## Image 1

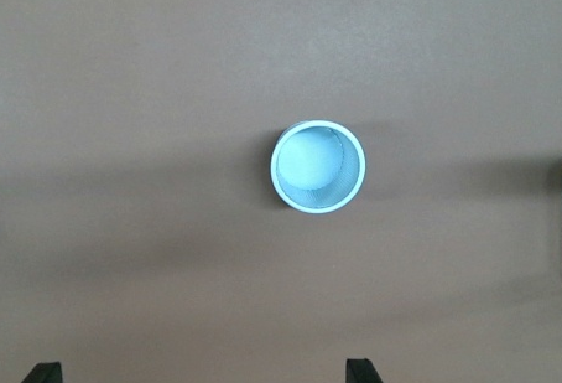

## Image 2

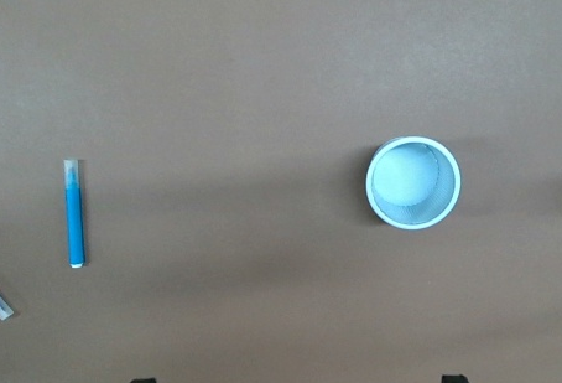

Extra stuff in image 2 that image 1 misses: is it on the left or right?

Left

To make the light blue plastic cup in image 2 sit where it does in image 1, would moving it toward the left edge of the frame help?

Yes

